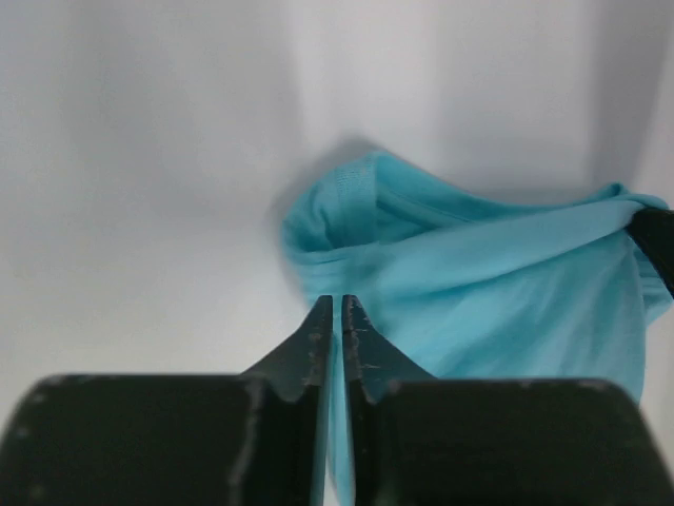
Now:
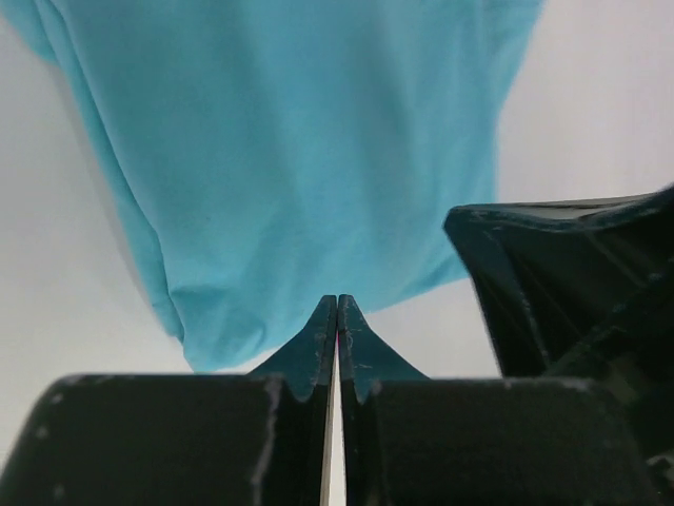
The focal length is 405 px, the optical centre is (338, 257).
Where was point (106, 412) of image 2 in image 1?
on the gripper
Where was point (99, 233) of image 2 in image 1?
hidden
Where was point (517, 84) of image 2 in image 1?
[657, 320]
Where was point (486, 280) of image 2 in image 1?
moved
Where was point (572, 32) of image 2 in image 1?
out of view
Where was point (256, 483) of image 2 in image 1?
on the gripper
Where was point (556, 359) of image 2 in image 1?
moved
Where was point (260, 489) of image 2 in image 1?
on the gripper
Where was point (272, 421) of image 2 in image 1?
on the gripper
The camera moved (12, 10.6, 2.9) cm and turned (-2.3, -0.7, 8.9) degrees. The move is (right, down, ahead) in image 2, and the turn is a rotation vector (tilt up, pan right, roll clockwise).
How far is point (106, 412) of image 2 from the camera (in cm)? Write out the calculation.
Match in image 1: it moves with the camera, so can't triangulate
Estimated depth ~ 3.0 cm
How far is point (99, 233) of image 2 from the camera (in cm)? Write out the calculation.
Match in image 1: hidden, so can't triangulate
Estimated depth ~ 19.5 cm
